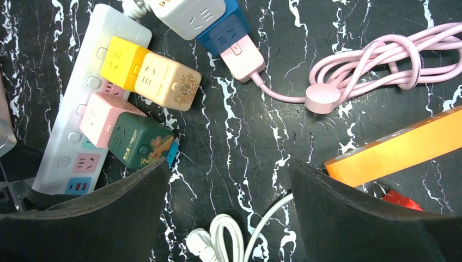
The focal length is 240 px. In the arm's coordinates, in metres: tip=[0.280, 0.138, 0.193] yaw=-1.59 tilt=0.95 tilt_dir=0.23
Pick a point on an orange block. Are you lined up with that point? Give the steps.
Orange block: at (429, 139)
Going straight down, the gripper lands at: (271, 152)
Error right in the image ≈ 0.160 m
Error up in the image ≈ 0.015 m
Image right, in the arm's axes = (cos(yaw), sin(yaw)) = (cos(-1.59), sin(-1.59)) = (-0.019, -1.000)
Image up, in the arm's axes = (-sin(yaw), cos(yaw)) = (1.000, -0.019)
Move = error right · image right + error up · image up = 0.160 · (-0.019, -1.000) + 0.015 · (1.000, -0.019) = (0.012, -0.160) m
Goal = tip + move = (0.280, 0.138) + (0.012, -0.160) = (0.292, -0.022) m
Length of the move = √(0.012² + (-0.160)²) = 0.160 m
Lined up (within 0.02 m)? 0.160 ≥ 0.02, so no
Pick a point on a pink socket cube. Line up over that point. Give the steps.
Pink socket cube: at (106, 106)
Going straight down, the gripper lands at: (271, 152)
Error right in the image ≈ -0.199 m
Error up in the image ≈ 0.059 m
Image right, in the arm's axes = (cos(yaw), sin(yaw)) = (cos(-1.59), sin(-1.59)) = (-0.019, -1.000)
Image up, in the arm's axes = (-sin(yaw), cos(yaw)) = (1.000, -0.019)
Move = error right · image right + error up · image up = -0.199 · (-0.019, -1.000) + 0.059 · (1.000, -0.019) = (0.063, 0.198) m
Goal = tip + move = (0.280, 0.138) + (0.063, 0.198) = (0.343, 0.336) m
Length of the move = √(0.063² + 0.198²) = 0.208 m
Lined up before moving (within 0.02 m)? 0.208 ≥ 0.02, so no
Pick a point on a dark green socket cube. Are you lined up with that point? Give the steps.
Dark green socket cube: at (141, 138)
Going straight down, the gripper lands at: (271, 152)
Error right in the image ≈ -0.140 m
Error up in the image ≈ 0.017 m
Image right, in the arm's axes = (cos(yaw), sin(yaw)) = (cos(-1.59), sin(-1.59)) = (-0.019, -1.000)
Image up, in the arm's axes = (-sin(yaw), cos(yaw)) = (1.000, -0.019)
Move = error right · image right + error up · image up = -0.140 · (-0.019, -1.000) + 0.017 · (1.000, -0.019) = (0.020, 0.140) m
Goal = tip + move = (0.280, 0.138) + (0.020, 0.140) = (0.300, 0.278) m
Length of the move = √(0.020² + 0.140²) = 0.141 m
Lined up (within 0.02 m)? 0.141 ≥ 0.02, so no
